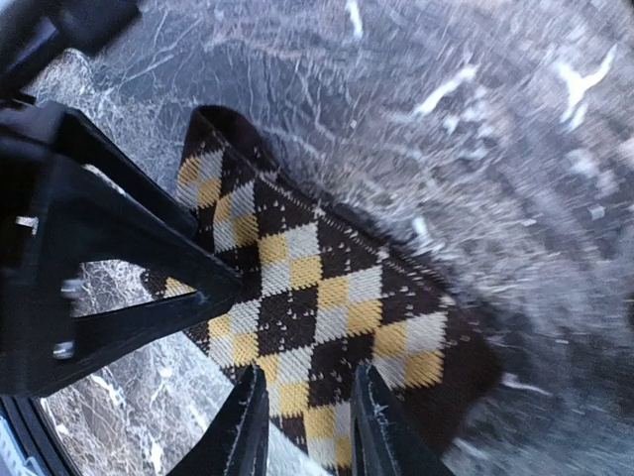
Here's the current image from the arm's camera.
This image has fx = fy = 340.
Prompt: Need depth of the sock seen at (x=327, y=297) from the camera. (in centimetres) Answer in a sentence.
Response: It's about 12.4 cm away.

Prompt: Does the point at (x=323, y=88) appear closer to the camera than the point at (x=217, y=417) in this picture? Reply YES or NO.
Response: NO

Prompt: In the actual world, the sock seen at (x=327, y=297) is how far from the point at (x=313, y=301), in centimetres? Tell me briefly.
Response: About 0.6 cm.

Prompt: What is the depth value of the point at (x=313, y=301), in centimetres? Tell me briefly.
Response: Estimated at 12.6 cm.

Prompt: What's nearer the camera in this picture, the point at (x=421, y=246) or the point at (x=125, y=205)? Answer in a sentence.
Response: It's the point at (x=125, y=205).

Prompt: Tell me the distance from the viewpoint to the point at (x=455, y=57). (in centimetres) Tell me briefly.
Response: Roughly 13.8 cm from the viewpoint.

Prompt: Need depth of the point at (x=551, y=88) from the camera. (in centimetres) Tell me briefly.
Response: Estimated at 12.2 cm.

